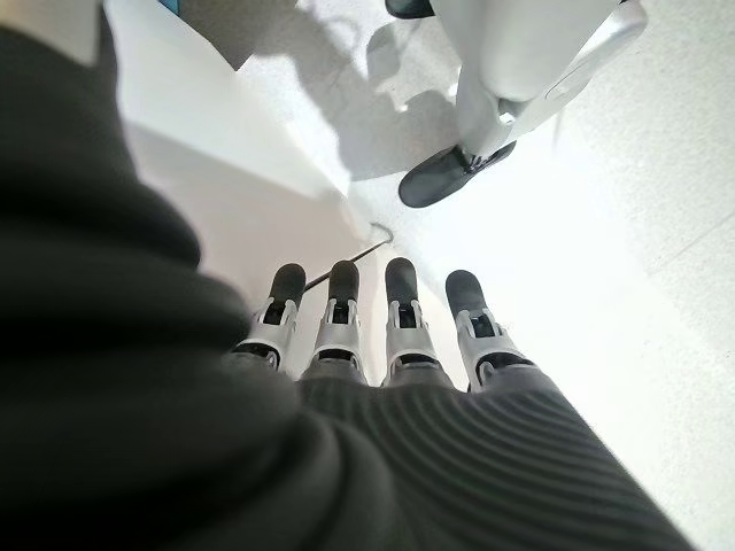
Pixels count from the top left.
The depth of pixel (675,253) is 0.464 m.
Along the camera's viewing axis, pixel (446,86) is 0.510 m out.
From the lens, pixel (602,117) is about 0.465 m away.
